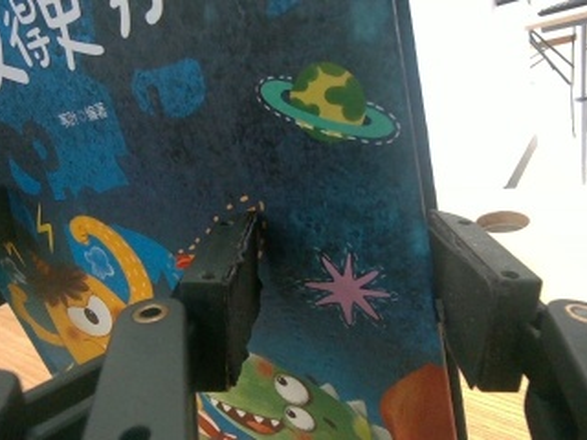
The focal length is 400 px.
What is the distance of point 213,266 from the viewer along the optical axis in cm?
7.6

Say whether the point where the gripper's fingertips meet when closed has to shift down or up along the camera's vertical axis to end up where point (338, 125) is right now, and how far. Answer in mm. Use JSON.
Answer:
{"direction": "up", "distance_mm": 26}

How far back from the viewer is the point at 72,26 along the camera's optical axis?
11.0 centimetres

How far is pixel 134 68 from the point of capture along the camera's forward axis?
0.341 ft

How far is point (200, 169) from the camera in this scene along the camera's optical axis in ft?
0.352

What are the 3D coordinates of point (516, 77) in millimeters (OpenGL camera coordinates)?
(1074, 685, -1870)

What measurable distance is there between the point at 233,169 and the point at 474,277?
60mm

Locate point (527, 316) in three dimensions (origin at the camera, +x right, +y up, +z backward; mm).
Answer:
(41, -17, -69)

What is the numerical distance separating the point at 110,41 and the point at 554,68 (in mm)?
2660

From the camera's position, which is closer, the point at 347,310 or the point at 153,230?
the point at 347,310

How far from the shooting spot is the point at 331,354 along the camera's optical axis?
0.111m

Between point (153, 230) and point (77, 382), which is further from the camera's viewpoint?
point (153, 230)

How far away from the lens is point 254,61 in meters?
0.088

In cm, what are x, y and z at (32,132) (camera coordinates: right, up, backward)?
(-9.8, 3.3, -15.3)

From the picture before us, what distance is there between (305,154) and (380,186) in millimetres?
18

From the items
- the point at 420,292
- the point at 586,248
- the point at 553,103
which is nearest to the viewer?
the point at 420,292

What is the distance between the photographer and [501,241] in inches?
14.30

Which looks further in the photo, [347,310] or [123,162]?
[123,162]

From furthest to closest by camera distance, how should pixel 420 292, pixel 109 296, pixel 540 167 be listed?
pixel 540 167 → pixel 109 296 → pixel 420 292

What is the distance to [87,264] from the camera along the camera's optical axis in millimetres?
172

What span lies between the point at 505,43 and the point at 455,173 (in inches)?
23.70

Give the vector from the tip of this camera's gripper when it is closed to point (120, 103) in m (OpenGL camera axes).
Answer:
(-0.062, 0.039, -0.002)

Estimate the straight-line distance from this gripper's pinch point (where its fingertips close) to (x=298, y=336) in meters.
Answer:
0.030

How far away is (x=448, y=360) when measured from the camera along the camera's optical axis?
0.093m

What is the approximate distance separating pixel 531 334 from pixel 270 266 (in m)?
0.063

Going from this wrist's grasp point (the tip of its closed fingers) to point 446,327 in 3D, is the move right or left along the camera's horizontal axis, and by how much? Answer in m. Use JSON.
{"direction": "right", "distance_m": 0.021}

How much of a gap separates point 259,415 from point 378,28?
13.7 centimetres
